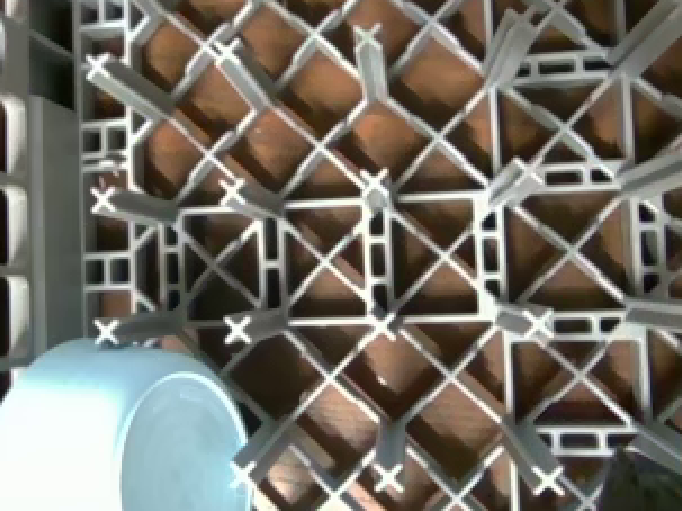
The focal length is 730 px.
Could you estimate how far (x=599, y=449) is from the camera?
32.6 centimetres

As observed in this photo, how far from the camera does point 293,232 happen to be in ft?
1.119

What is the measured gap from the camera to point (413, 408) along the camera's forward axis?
33.6 centimetres

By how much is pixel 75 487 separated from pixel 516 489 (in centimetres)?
19.1

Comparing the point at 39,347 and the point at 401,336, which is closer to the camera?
the point at 39,347

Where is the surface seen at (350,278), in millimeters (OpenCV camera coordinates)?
(3, 10, 337)

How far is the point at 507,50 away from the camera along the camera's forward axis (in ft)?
0.933

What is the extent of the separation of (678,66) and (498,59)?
9.3cm

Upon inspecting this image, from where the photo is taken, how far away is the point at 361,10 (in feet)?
1.153

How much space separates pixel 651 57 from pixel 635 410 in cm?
14.7

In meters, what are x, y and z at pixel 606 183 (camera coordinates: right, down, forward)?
(0.111, -0.031, 0.328)

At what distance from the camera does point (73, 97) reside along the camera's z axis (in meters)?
0.357

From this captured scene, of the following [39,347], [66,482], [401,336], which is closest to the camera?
[66,482]

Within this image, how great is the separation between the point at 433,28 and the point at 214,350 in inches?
7.06

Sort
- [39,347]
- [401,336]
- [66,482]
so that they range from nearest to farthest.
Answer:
[66,482] → [39,347] → [401,336]

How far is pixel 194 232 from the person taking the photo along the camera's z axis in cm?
35.2

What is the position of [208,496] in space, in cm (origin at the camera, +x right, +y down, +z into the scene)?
(-5.1, 9.2, 27.6)

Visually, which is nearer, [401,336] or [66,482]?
[66,482]

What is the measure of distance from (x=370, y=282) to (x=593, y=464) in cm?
12.2

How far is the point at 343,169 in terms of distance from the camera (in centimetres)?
33.8

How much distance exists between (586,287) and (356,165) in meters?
0.114

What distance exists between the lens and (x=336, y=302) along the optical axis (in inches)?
13.56
